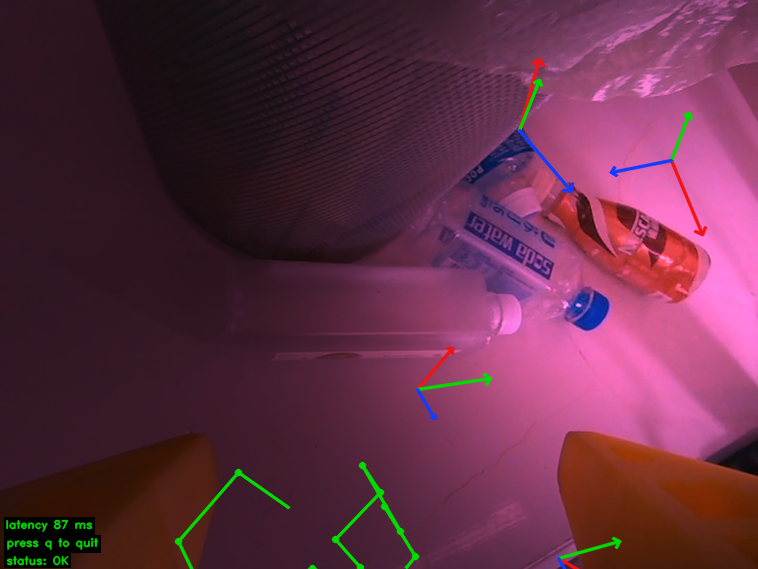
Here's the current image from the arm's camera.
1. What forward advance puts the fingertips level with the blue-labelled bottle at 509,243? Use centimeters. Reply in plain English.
Something like 24.5 cm.
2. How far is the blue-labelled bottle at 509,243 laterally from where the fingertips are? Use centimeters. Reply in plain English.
9.0 cm to the right or so.
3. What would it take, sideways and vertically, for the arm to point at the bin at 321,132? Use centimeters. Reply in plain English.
Move 2.4 cm to the left and 4.8 cm up to align with the bin at 321,132.
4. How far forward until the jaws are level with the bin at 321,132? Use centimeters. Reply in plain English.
Roughly 11.2 cm ahead of the tips.
